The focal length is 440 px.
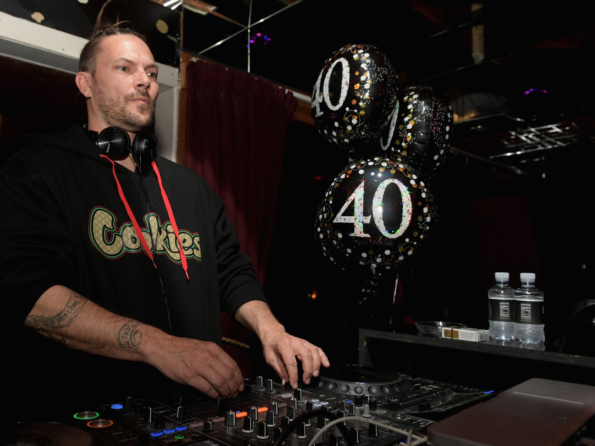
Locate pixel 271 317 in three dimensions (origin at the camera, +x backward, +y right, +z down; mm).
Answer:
(-1267, -76, 274)

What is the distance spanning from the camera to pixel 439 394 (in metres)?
1.01

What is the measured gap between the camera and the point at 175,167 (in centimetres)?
161

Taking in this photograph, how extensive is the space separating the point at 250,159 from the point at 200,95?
54cm

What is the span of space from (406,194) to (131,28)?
1734 mm

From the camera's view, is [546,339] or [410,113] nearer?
[546,339]

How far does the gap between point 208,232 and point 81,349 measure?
2.02 feet

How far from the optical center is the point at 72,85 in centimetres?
280

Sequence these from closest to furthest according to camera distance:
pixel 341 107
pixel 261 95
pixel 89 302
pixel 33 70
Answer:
pixel 89 302, pixel 341 107, pixel 33 70, pixel 261 95

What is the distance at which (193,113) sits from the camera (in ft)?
8.95

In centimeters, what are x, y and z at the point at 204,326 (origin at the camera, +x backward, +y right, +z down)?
(-144, -31, 34)

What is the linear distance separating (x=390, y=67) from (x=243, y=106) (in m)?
1.30

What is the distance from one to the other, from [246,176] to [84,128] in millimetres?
1613

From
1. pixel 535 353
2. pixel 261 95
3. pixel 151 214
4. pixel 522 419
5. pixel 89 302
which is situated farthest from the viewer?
pixel 261 95

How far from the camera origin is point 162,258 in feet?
4.50

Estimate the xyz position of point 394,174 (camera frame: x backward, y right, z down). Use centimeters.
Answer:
(-185, 41, -20)

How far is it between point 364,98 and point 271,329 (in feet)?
3.75

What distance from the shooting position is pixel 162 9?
2565mm

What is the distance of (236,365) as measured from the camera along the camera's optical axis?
2.76 ft

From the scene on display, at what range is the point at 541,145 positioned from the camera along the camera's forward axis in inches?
217

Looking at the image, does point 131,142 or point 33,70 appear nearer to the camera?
point 131,142

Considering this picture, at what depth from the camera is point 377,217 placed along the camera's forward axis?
5.92ft
